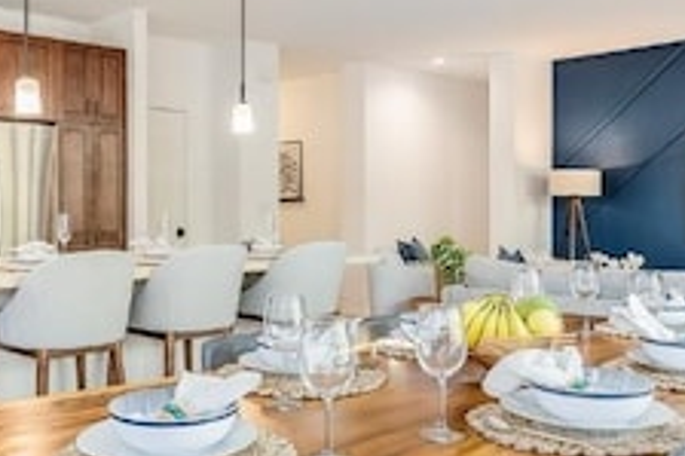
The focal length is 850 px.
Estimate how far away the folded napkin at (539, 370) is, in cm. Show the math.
Edges: (481, 382), (583, 365)
Physical span ≈ 18.2 cm
Apparent span = √((583 − 481)² + (382 − 365)²) = 103 px
Distance from the camera = focal length × physical span ÷ apparent span = 850 × 18.2 ÷ 103 = 150.2 cm
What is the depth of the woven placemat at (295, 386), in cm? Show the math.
Edges: (222, 371), (388, 372)
Physical span ≈ 32.9 cm
Apparent span = √((388 − 222)² + (372 − 371)²) = 166 px
Distance from the camera = focal length × physical span ÷ apparent span = 850 × 32.9 ÷ 166 = 168.5 cm
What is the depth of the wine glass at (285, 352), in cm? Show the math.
Edges: (285, 294), (279, 409)
Physical span ≈ 20.8 cm
Apparent span = √((285 − 279)² + (409 − 294)²) = 115 px
Distance from the camera = focal length × physical span ÷ apparent span = 850 × 20.8 ÷ 115 = 153.7 cm
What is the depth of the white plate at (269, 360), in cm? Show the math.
Edges: (240, 359), (299, 365)
Physical span ≈ 12.1 cm
Apparent span = √((299 − 240)² + (365 − 359)²) = 59 px
Distance from the camera = focal length × physical span ÷ apparent span = 850 × 12.1 ÷ 59 = 174.3 cm
